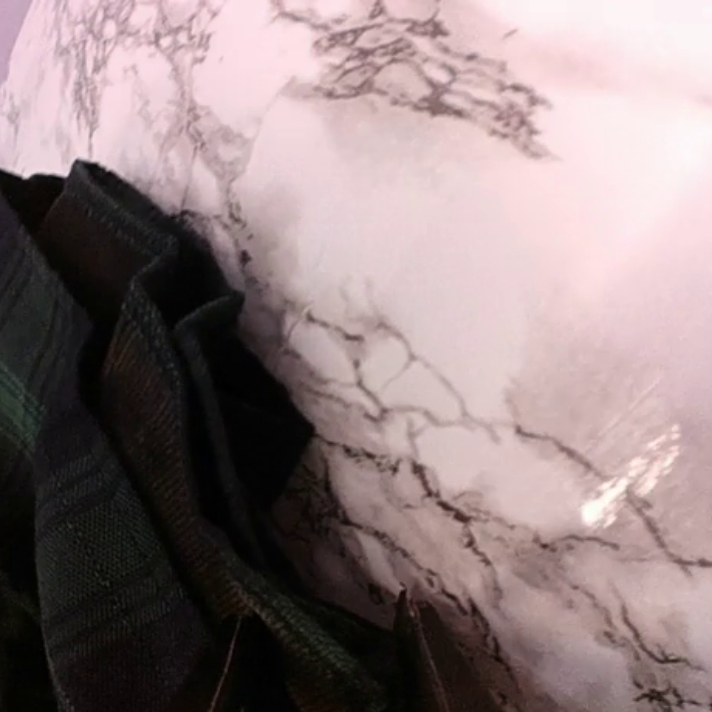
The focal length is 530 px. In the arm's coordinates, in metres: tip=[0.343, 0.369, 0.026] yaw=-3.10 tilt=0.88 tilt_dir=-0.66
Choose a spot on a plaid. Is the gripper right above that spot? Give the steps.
Plaid: at (70, 511)
Going straight down, the gripper lands at: (343, 629)
Gap right in the image ≈ -0.050 m
Gap up in the image ≈ 0.021 m
Image right, in the arm's axes = (cos(yaw), sin(yaw)) = (cos(-3.10), sin(-3.10)) = (-0.999, -0.042)
Image up, in the arm's axes = (-sin(yaw), cos(yaw)) = (0.042, -0.999)
Move = gap right × image right + gap up × image up = -0.050 × (-0.999, -0.042) + 0.021 × (0.042, -0.999) = (0.051, -0.019) m
New position = tip + move = (0.343, 0.369) + (0.051, -0.019) = (0.394, 0.350) m
Distance to move = √(0.051² + (-0.019)²) = 0.054 m
Lined up (within 0.02 m)? 0.054 ≥ 0.02, so no
